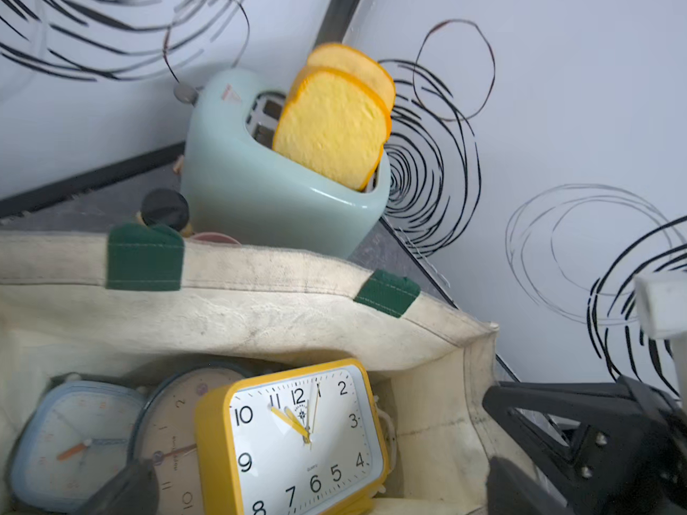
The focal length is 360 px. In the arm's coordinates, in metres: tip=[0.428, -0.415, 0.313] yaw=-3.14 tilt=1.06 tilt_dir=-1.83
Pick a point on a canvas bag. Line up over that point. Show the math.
Canvas bag: at (41, 303)
Where the gripper would land: (213, 485)
Offset right in the picture ≈ -0.112 m
Offset up in the picture ≈ 0.080 m
Picture right, in the arm's axes = (cos(yaw), sin(yaw)) = (cos(-3.14), sin(-3.14)) = (-1.000, -0.002)
Picture up, in the arm's axes = (-sin(yaw), cos(yaw)) = (0.002, -1.000)
Move = offset right * picture right + offset up * picture up = -0.112 * (-1.000, -0.002) + 0.080 * (0.002, -1.000) = (0.112, -0.080) m
Goal = tip + move = (0.428, -0.415) + (0.112, -0.080) = (0.540, -0.495) m
Distance to move = sqrt(0.112^2 + (-0.080)^2) = 0.138 m
Lined up before moving (within 0.02 m)? 0.138 >= 0.02, so no
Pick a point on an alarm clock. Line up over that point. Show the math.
Alarm clock: at (289, 434)
Where the gripper would land: (213, 485)
Offset right in the picture ≈ 0.049 m
Offset up in the picture ≈ 0.030 m
Picture right, in the arm's axes = (cos(yaw), sin(yaw)) = (cos(-3.14), sin(-3.14)) = (-1.000, -0.002)
Picture up, in the arm's axes = (-sin(yaw), cos(yaw)) = (0.002, -1.000)
Move = offset right * picture right + offset up * picture up = 0.049 * (-1.000, -0.002) + 0.030 * (0.002, -1.000) = (-0.049, -0.030) m
Goal = tip + move = (0.428, -0.415) + (-0.049, -0.030) = (0.379, -0.445) m
Distance to move = sqrt((-0.049)^2 + (-0.030)^2) = 0.057 m
Lined up before moving (within 0.02 m)? 0.057 >= 0.02, so no
